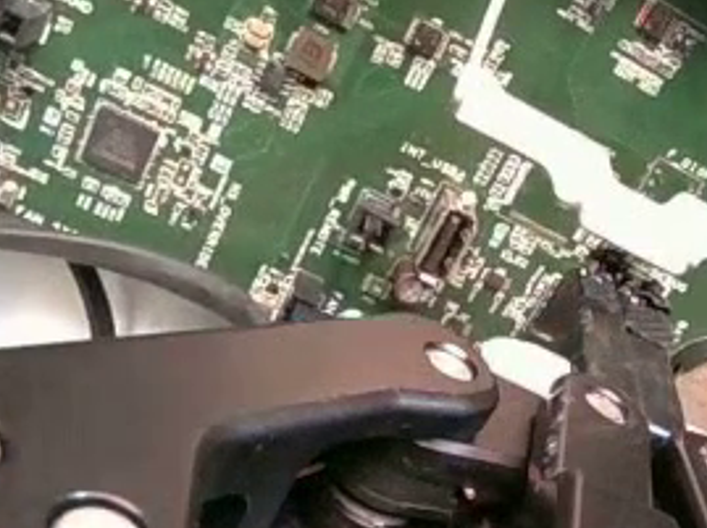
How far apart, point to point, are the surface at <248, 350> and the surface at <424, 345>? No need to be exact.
Best guess: 23 mm.
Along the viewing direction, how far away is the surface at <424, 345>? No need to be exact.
Somewhere near 116 mm.
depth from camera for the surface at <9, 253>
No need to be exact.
Estimated at 215 mm.
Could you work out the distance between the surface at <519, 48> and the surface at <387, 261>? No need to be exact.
46 mm
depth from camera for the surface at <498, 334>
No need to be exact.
It's about 205 mm away.
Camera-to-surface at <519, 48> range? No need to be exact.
I'd say 187 mm.
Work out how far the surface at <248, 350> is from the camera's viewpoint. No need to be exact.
I'd estimate 100 mm.
